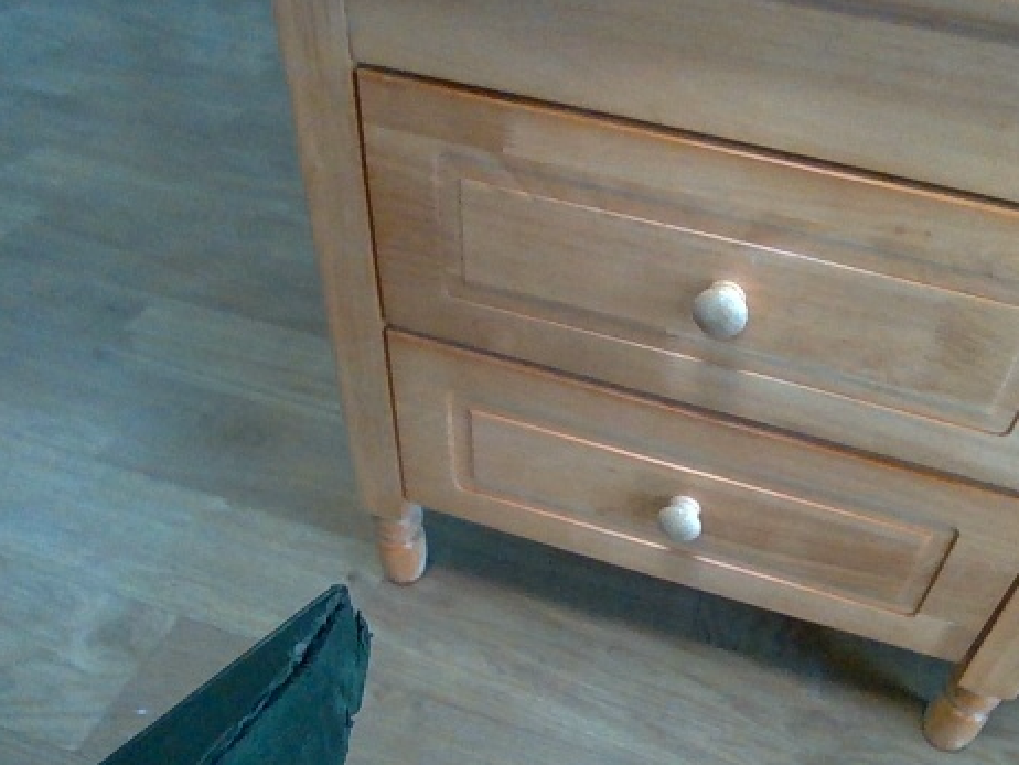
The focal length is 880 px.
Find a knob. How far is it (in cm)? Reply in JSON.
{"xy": [722, 307], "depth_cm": 39.5}
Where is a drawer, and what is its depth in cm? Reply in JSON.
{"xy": [947, 333], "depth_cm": 39.2}
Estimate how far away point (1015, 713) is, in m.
0.64
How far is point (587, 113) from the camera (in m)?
0.38
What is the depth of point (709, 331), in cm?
40.6
